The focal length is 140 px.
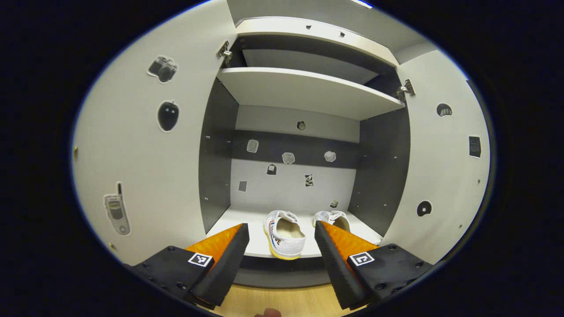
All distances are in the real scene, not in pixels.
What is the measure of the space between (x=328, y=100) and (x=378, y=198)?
0.377 m

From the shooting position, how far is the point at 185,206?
0.575 ft

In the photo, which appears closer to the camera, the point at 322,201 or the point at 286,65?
the point at 286,65

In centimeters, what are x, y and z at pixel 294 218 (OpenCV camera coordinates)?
(3.1, 15.7, 30.7)

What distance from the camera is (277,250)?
8.72 inches

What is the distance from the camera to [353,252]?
7.4 cm

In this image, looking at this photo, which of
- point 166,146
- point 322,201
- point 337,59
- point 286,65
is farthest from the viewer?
point 322,201

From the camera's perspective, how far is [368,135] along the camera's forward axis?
1.487ft

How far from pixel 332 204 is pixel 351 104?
442mm

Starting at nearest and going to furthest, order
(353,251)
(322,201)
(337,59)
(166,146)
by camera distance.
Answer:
(353,251) → (166,146) → (337,59) → (322,201)

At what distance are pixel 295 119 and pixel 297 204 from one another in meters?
0.371

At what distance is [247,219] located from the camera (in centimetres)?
41.2

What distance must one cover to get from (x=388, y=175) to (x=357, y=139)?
0.805 ft

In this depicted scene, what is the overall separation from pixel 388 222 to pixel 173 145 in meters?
0.495

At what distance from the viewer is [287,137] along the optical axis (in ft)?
1.646

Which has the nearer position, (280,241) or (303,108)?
(280,241)

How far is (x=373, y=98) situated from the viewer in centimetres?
29.2

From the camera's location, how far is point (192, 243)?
17.3cm

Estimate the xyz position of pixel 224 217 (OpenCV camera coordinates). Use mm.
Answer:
(-183, 210, 394)

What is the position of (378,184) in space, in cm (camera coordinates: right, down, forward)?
(30.4, 8.7, 36.3)

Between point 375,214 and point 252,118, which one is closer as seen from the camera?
point 375,214

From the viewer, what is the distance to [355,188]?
508 mm

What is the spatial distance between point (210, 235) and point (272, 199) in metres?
0.294
